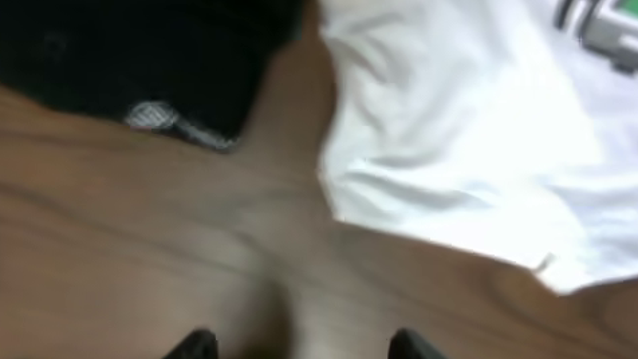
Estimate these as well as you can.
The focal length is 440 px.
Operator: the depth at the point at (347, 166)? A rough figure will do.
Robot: 0.32m
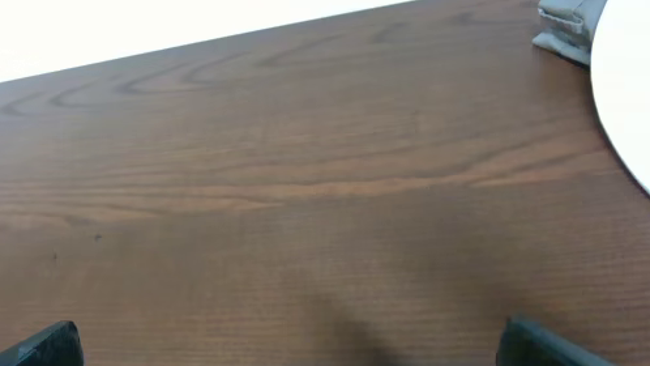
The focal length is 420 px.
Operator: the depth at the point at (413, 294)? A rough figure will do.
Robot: 0.25m
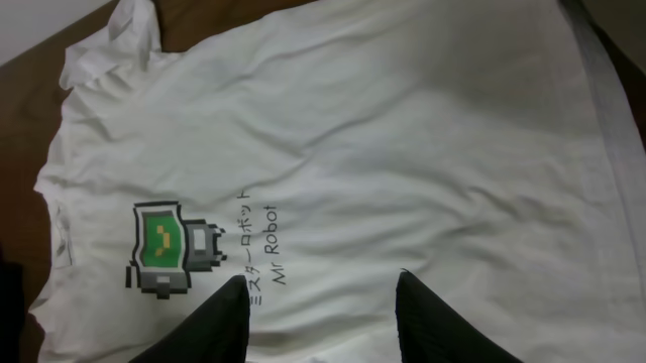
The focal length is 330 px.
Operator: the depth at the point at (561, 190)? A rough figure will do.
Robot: 0.23m
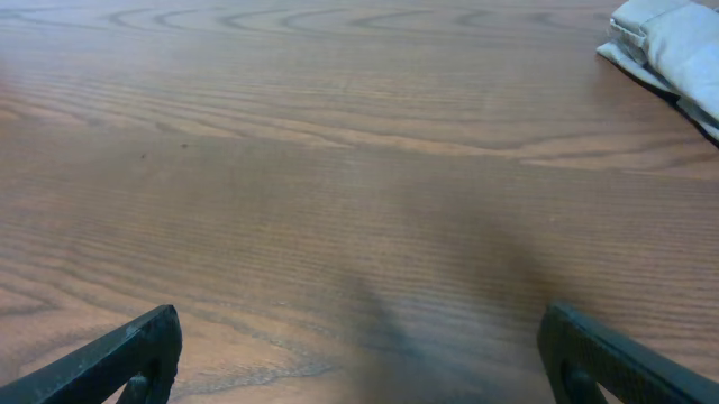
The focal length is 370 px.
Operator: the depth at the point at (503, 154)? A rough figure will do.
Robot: 0.30m
